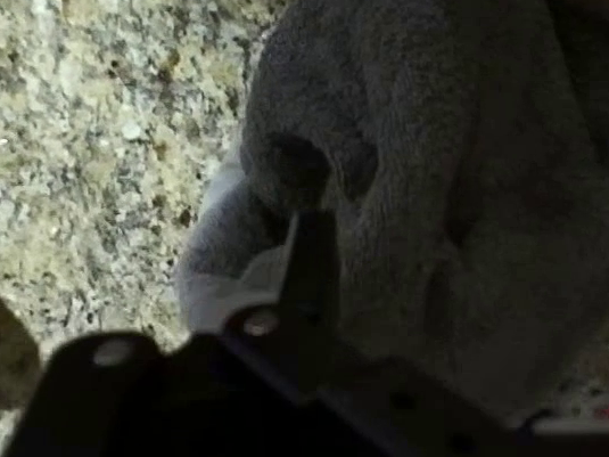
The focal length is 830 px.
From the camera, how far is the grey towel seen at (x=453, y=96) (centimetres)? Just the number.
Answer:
28.8
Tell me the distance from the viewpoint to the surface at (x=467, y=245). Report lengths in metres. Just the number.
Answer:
0.306
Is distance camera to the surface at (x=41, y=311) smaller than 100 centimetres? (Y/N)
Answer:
Y
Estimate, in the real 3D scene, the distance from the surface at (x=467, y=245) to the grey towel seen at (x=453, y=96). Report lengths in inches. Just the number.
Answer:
2.2
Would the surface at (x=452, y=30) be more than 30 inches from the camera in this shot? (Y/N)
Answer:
N
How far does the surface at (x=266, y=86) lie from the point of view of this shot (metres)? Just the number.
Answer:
0.333
